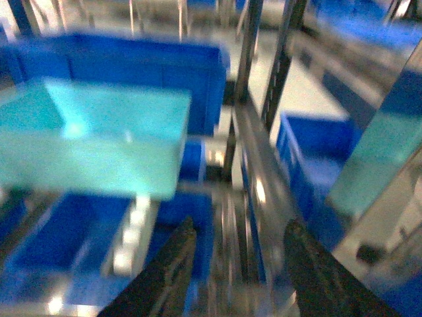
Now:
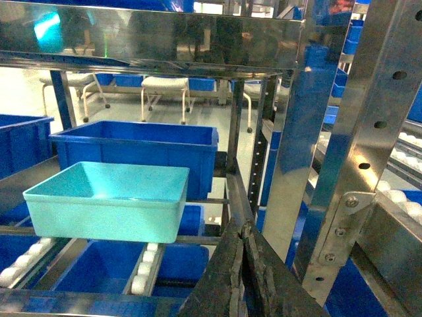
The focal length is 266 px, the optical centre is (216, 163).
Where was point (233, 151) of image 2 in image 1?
[245, 74]
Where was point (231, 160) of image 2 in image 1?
[242, 85]
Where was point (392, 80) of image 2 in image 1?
out of view
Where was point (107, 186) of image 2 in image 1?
[84, 116]
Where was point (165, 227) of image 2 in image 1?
[160, 176]
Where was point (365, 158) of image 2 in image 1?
out of view
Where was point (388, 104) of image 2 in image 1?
out of view
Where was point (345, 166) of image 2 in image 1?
out of view
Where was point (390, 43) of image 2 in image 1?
out of view
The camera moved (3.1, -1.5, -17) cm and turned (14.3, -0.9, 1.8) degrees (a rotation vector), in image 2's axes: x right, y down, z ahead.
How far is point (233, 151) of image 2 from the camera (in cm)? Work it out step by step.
In image 1: (245, 74)
Lens distortion: small
With the camera's turn undone = (245, 74) rotated by (-14.3, 0.9, -1.8) degrees = (246, 142)
Shift in x = 246 - 233 = 13 px
Pixels from centre = 246 - 216 = 30 px
Depth = (focal length × move right - pixels from centre × move ahead) / shift = (266 × 3.1 - 30 × (-17)) / 13 = (824.6 - (-510)) / 13 = 1334.6 / 13 = 102.7 cm
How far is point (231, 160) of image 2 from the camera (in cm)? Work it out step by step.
In image 1: (242, 85)
Lens distortion: small
With the camera's turn undone = (242, 85) rotated by (-14.3, 0.9, -1.8) degrees = (244, 153)
Shift in x = 244 - 231 = 13 px
Pixels from centre = 244 - 216 = 28 px
Depth = (focal length × move right - pixels from centre × move ahead) / shift = (266 × 3.1 - 28 × (-17)) / 13 = (824.6 - (-476)) / 13 = 1300.6 / 13 = 100.0 cm
